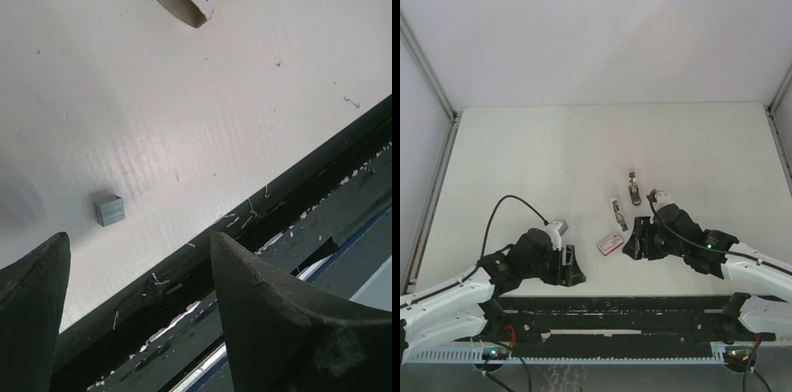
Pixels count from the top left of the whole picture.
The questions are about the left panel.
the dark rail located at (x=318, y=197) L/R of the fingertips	right
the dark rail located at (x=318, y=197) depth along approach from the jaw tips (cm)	9
